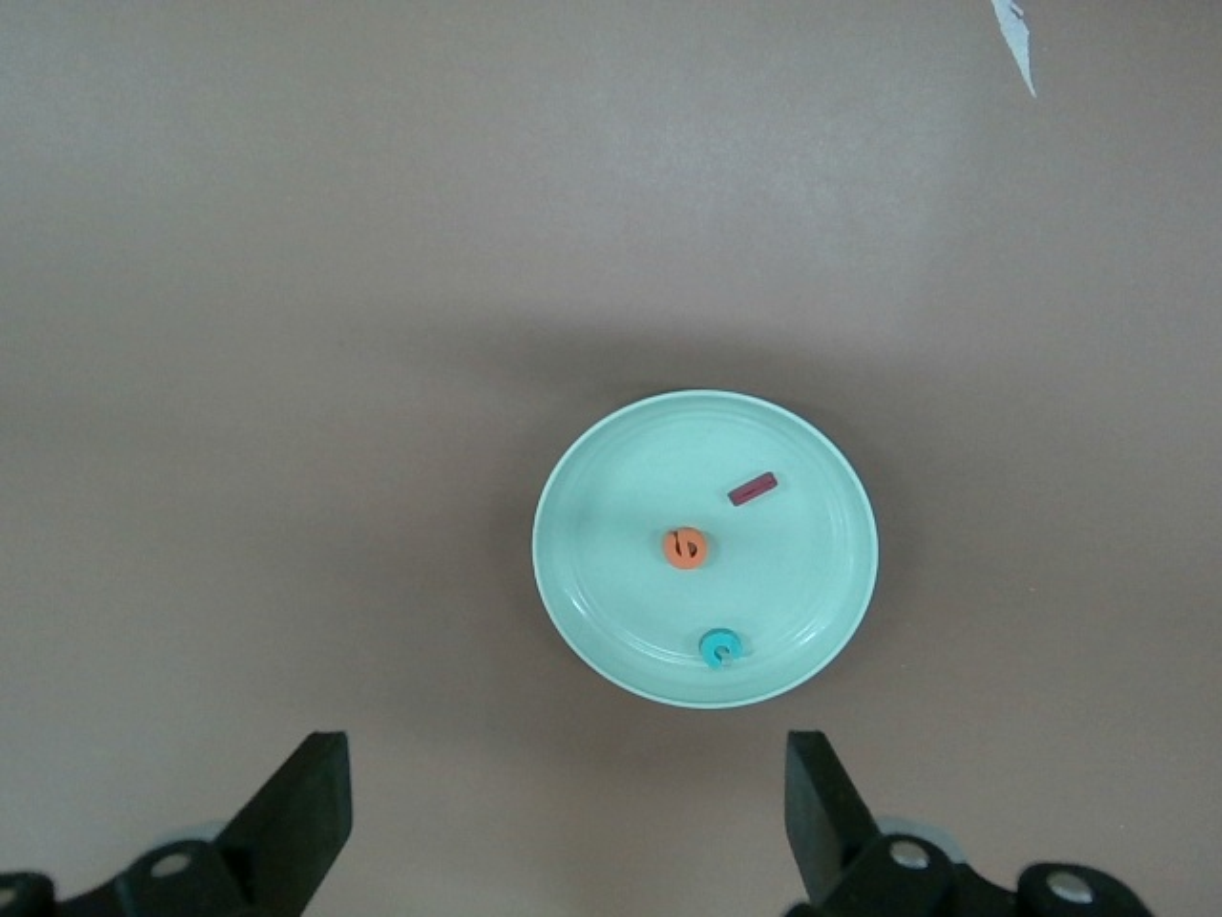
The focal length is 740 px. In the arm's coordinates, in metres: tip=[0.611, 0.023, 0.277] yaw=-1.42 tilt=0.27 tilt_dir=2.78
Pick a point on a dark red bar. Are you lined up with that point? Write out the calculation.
Dark red bar: at (766, 482)
Going straight down, the gripper lands at: (661, 425)
Error right in the image ≈ 0.061 m
Error up in the image ≈ -0.033 m
Image right, in the arm's axes = (cos(yaw), sin(yaw)) = (cos(-1.42), sin(-1.42)) = (0.150, -0.989)
Image up, in the arm's axes = (-sin(yaw), cos(yaw)) = (0.989, 0.150)
Move = error right × image right + error up × image up = 0.061 × (0.150, -0.989) + (-0.033) × (0.989, 0.150) = (-0.023, -0.065) m
Target = tip + move = (0.611, 0.023) + (-0.023, -0.065) = (0.588, -0.042) m
Distance to move = √((-0.023)² + (-0.065)²) = 0.069 m
Lined up (within 0.02 m)? 0.069 ≥ 0.02, so no
